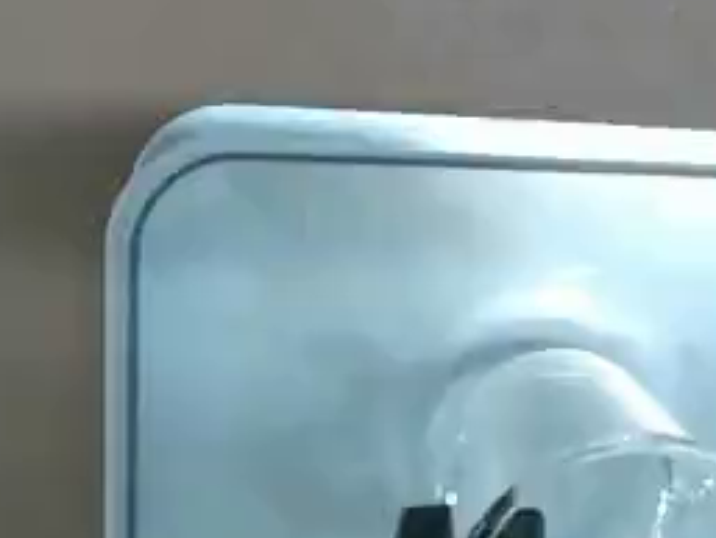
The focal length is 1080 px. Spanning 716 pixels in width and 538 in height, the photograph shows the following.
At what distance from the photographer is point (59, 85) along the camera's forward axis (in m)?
0.245

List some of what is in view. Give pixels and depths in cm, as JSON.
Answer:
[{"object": "measuring cup", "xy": [605, 492], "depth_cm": 20.1}, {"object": "white electronic scale", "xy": [243, 344], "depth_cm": 21.8}]

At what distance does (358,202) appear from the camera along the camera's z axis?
0.701 feet

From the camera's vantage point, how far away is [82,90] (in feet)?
0.802

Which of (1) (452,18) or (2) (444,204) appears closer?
(2) (444,204)

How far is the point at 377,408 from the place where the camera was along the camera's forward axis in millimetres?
220

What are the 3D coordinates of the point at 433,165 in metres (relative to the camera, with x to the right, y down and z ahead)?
(0.015, -0.020, 0.213)

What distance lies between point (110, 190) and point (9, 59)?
35 millimetres

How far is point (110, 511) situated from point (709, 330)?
0.405 feet

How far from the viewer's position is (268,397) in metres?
0.220

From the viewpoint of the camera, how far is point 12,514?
261mm

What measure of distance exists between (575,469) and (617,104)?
8.4cm

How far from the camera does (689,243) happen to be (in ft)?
0.696

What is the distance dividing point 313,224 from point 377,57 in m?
0.047

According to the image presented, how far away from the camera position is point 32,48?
24.4 cm

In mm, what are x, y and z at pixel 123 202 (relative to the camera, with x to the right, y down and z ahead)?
(-43, -13, 214)

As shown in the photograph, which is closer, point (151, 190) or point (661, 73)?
point (151, 190)

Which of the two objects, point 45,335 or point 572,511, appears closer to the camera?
point 572,511
